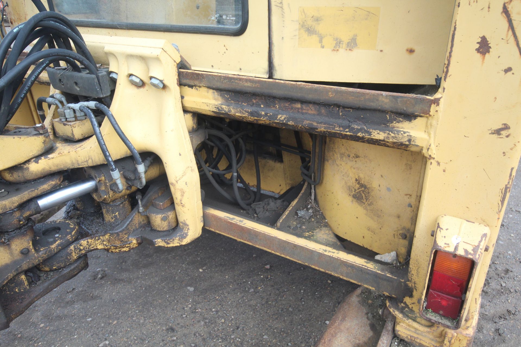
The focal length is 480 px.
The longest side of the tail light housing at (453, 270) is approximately 0.3 m.
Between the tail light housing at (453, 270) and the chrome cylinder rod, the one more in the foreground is the tail light housing.
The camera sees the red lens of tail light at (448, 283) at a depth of 1.3 m.
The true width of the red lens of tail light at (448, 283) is 0.1 m.
